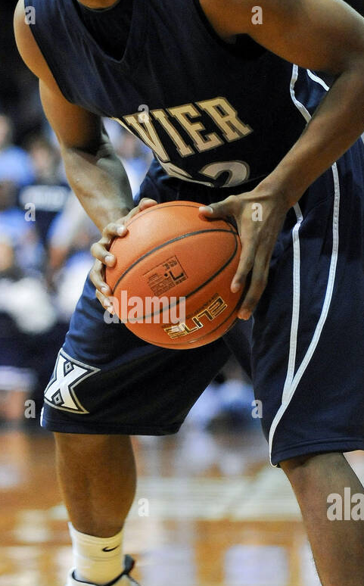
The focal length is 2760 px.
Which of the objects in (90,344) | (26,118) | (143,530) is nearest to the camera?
(90,344)

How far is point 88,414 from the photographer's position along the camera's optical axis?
5682 mm

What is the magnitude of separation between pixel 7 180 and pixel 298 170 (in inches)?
597

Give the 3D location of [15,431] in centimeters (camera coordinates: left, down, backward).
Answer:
(110, 92, -1828)

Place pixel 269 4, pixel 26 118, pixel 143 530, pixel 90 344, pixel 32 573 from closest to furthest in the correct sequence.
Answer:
pixel 269 4
pixel 90 344
pixel 32 573
pixel 143 530
pixel 26 118

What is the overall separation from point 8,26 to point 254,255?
20091 millimetres

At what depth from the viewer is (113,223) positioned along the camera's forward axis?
17.7ft

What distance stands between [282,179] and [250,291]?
22 cm

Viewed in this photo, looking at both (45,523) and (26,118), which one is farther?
(26,118)

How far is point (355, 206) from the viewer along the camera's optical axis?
17.6ft

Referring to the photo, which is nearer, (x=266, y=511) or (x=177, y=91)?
(x=177, y=91)

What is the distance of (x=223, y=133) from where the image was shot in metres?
5.30

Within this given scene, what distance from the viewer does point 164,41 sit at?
5108 mm

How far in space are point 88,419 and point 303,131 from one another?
818 millimetres

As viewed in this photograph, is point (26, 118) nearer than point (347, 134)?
No

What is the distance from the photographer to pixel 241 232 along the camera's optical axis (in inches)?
198

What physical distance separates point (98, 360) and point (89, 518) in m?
0.48

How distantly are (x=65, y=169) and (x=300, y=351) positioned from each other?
1038 mm

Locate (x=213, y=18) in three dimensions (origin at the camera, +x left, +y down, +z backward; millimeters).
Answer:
(-57, -493, -4981)

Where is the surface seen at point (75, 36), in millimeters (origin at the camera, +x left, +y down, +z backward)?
(208, -499, -5395)

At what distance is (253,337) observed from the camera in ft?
17.3

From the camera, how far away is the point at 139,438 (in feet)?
57.8

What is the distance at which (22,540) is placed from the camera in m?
9.92
